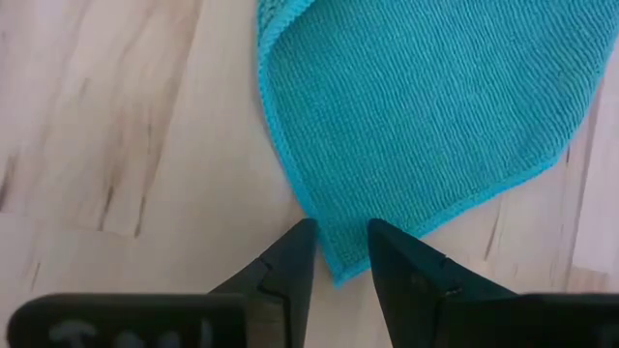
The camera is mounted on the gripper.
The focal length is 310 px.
Which horizontal and vertical shift centers the end effector on the teal towel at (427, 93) (cm)? Count left and down as positive. Answer: -2.6, -4.5
How far in front of the end effector tip, along its axis, is the teal towel (cm)? Answer: 0.7
